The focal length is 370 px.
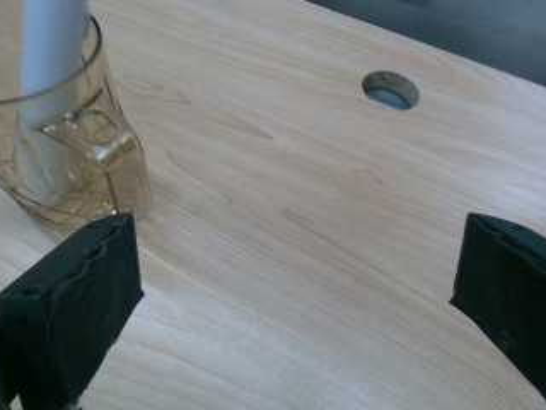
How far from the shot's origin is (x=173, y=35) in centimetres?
32.7

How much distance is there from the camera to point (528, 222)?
10.13 inches

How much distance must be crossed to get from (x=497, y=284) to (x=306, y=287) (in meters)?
0.142

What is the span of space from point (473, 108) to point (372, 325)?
0.217 meters

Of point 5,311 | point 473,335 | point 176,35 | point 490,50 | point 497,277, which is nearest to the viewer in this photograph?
point 5,311

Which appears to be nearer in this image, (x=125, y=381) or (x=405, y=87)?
(x=125, y=381)

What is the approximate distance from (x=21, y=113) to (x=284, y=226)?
149mm

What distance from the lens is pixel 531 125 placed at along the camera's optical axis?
0.312 meters

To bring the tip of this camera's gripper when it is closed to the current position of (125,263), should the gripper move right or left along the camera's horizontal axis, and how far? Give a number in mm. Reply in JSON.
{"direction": "left", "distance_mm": 40}

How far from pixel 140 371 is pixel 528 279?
0.173 meters

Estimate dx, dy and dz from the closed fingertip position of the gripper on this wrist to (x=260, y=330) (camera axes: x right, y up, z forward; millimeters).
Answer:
(-14, -61, 86)

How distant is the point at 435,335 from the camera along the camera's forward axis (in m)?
0.208

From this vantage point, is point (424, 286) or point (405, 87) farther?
point (405, 87)

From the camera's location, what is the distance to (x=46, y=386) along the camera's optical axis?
0.060 meters

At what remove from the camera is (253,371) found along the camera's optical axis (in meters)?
0.188

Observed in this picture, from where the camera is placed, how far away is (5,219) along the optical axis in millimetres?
215

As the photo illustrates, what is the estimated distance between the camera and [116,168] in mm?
161

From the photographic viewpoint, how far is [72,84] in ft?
0.483

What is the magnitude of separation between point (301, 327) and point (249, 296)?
1.28 inches

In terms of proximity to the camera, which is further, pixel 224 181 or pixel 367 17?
pixel 367 17

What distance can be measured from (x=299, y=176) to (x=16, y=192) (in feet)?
0.544

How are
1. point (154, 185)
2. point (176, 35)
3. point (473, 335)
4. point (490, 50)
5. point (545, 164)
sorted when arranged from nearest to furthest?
point (473, 335), point (154, 185), point (545, 164), point (176, 35), point (490, 50)

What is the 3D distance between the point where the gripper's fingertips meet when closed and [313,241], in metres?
0.121

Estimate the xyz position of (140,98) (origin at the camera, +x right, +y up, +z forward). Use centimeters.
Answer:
(-10.2, 8.2, 28.2)

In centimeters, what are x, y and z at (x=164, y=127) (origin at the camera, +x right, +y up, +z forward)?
(-7.9, 5.7, 26.9)

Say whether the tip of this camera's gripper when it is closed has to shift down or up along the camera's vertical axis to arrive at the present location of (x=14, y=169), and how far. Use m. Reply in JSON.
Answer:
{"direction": "up", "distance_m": 0.022}

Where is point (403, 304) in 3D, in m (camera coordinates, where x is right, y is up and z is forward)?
(0.075, -0.058, 0.216)
